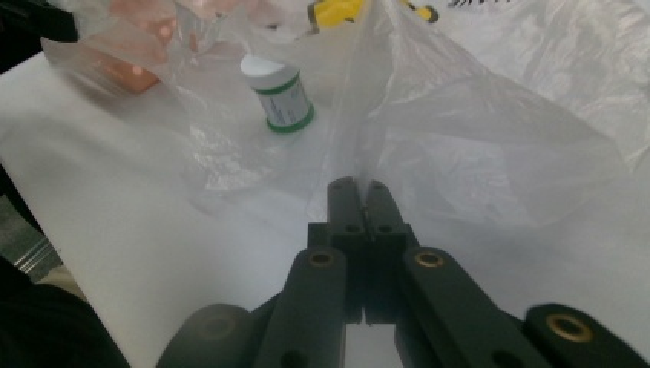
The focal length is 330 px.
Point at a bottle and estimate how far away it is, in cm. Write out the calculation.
Pixel: (279, 95)
Endpoints: (265, 59), (299, 128)
Size in the image = √((299 - 265)² + (128 - 59)²) = 77 px
Actual size ≈ 5.5 cm
Depth = focal length · actual size / size in the image = 330 · 5.5 / 77 = 23.6 cm
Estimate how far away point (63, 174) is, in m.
0.293
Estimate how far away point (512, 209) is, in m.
0.177
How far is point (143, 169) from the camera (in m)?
0.270
